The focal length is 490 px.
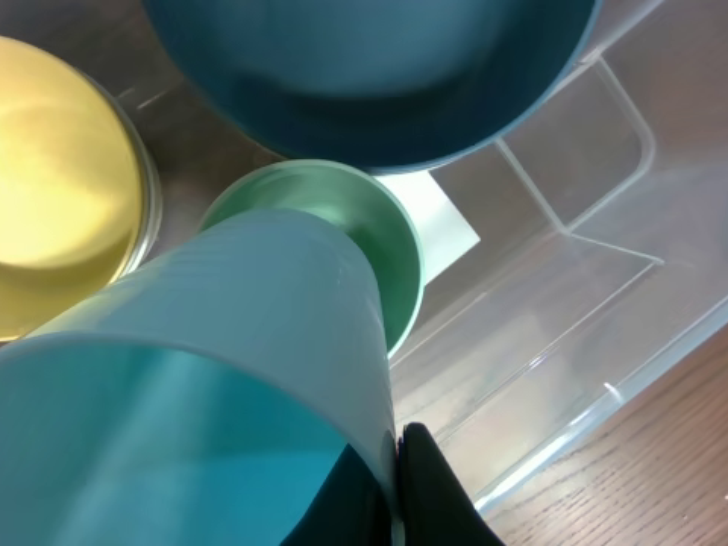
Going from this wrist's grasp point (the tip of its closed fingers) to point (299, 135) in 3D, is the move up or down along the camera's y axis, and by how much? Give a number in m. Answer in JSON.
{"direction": "up", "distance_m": 0.089}

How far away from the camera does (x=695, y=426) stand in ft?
0.980

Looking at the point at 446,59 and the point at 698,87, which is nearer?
the point at 446,59

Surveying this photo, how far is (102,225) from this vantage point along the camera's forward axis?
0.812 feet

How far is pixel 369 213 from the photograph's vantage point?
156mm

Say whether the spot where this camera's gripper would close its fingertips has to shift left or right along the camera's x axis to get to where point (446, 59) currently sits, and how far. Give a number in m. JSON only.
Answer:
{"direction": "right", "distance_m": 0.036}

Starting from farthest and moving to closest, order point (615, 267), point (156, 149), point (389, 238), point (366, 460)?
point (615, 267) > point (156, 149) > point (389, 238) > point (366, 460)

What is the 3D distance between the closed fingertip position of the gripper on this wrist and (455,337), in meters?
0.195

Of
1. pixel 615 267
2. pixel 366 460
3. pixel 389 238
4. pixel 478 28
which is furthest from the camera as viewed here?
pixel 615 267

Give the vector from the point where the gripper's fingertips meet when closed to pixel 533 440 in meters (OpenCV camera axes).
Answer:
(0.052, 0.020, 0.061)

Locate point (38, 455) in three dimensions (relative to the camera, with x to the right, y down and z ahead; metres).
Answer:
(-0.064, 0.036, 0.098)

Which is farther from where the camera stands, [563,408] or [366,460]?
[563,408]

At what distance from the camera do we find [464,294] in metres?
0.281

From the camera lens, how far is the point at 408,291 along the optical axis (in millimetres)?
151

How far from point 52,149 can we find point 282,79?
0.396 feet

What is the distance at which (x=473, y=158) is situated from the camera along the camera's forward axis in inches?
10.73

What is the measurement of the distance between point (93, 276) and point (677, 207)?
0.323 metres

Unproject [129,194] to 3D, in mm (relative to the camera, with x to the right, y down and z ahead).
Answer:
(-115, -38, 245)

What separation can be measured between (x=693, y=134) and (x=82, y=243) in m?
0.342

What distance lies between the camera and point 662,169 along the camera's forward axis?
28.1 cm

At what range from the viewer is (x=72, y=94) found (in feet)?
0.728

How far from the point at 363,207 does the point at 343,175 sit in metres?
0.012

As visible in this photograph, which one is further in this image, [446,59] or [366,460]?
[446,59]

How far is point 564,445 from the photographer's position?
5.91 inches

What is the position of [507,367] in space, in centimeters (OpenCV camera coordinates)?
(8.5, 5.6, 28.7)

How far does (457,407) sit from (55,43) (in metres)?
0.293

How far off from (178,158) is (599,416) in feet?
0.762
